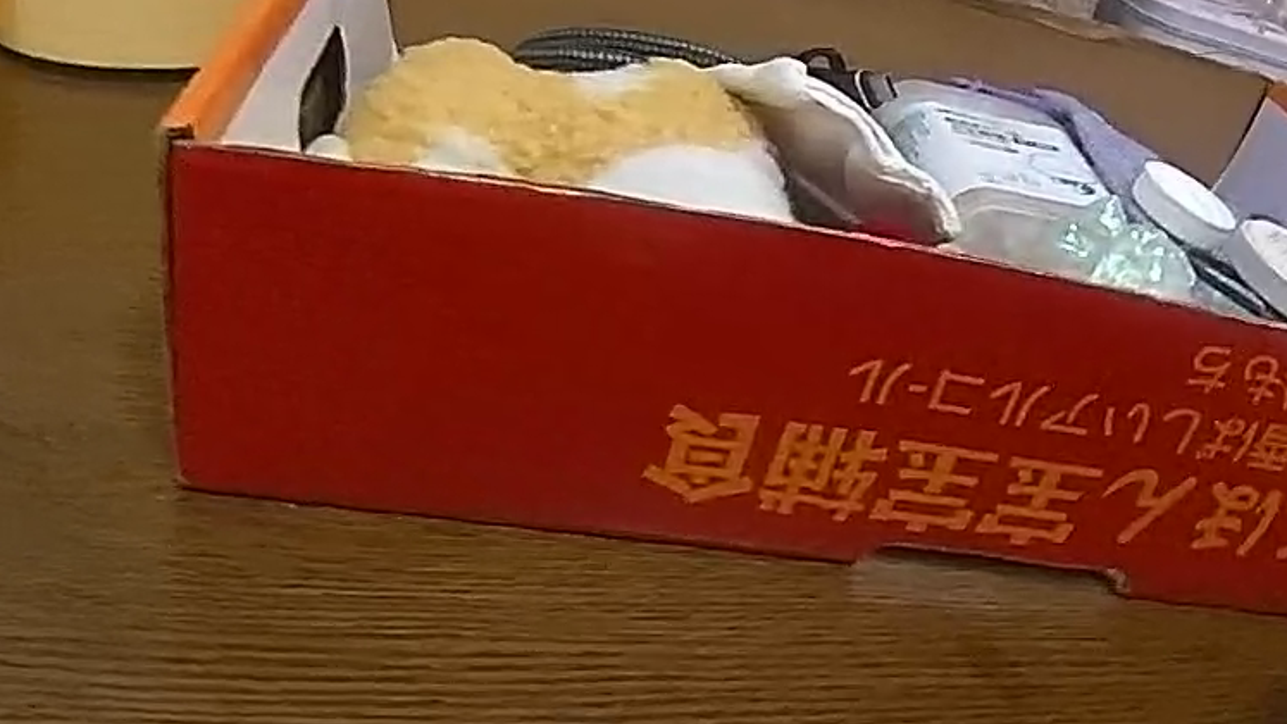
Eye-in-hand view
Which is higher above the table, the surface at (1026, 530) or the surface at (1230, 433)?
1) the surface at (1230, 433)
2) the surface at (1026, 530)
1) the surface at (1230, 433)
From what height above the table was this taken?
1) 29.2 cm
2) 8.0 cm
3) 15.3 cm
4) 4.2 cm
3) 15.3 cm
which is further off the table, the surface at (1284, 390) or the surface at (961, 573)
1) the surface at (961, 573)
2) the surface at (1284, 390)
2) the surface at (1284, 390)
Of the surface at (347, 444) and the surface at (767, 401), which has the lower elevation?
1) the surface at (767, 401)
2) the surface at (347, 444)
2) the surface at (347, 444)
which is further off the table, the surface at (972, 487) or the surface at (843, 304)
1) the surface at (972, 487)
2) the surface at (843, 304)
2) the surface at (843, 304)
